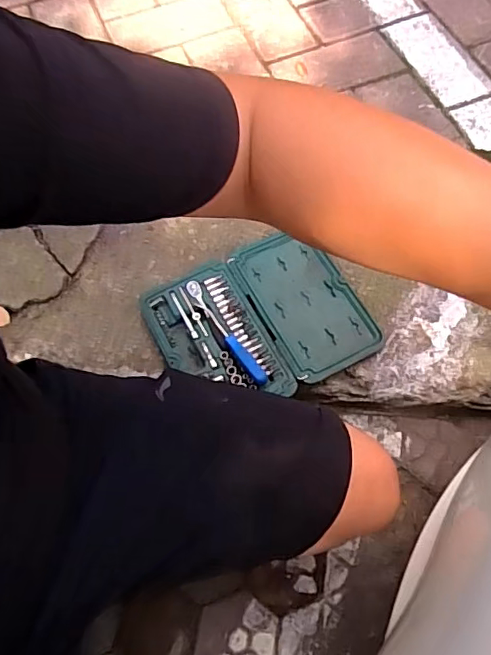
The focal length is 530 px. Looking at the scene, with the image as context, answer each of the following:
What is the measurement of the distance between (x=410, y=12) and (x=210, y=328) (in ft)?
3.169

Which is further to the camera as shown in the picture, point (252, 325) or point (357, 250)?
point (252, 325)

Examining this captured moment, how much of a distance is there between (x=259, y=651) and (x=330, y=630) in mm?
111

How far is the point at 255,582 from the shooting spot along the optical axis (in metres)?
0.833

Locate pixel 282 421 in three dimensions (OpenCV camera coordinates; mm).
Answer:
(43, 110, 615)

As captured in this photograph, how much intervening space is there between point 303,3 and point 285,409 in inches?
43.42

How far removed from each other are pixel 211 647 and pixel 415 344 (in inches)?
22.85

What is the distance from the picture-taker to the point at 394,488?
635mm

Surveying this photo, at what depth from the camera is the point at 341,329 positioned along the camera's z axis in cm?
91.4

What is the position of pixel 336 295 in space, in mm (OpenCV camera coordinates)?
(165, -57, 947)

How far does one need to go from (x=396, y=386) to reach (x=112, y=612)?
0.571 metres

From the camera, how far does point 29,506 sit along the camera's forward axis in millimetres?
443

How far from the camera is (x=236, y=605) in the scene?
0.812 m

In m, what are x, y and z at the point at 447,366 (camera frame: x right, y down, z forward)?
(0.349, 0.068, 0.896)

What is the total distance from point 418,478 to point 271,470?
16.68 inches

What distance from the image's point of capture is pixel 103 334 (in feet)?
3.101

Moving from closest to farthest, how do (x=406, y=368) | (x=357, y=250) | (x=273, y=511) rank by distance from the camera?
(x=357, y=250), (x=273, y=511), (x=406, y=368)

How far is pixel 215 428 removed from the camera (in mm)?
584

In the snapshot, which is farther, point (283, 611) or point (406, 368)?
point (406, 368)

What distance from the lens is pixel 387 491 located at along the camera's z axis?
62.6 centimetres

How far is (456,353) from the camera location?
0.907 metres

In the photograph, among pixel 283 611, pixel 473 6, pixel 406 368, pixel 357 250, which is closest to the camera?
pixel 357 250
